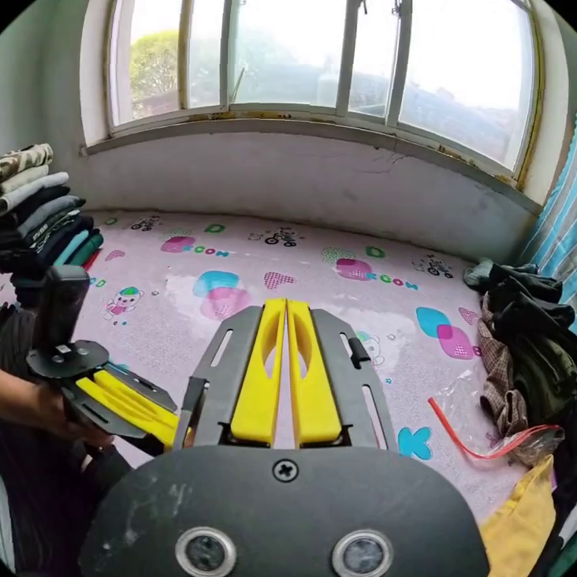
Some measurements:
Q: which one is more distant pixel (292, 250) or pixel (223, 313)
A: pixel (223, 313)
B: pixel (292, 250)
A: B
Q: Which of pixel (256, 268) or pixel (191, 318) is the shorter distance from the camera?
A: pixel (256, 268)
B: pixel (191, 318)
A: B
Q: Quick one: depth of pixel (317, 238)?
A: 840.4 centimetres
B: 432.9 centimetres
C: 114.8 centimetres
D: 223.0 centimetres
A: C
Q: So which is further, pixel (184, 267) or pixel (380, 249)?
A: pixel (184, 267)
B: pixel (380, 249)
A: B
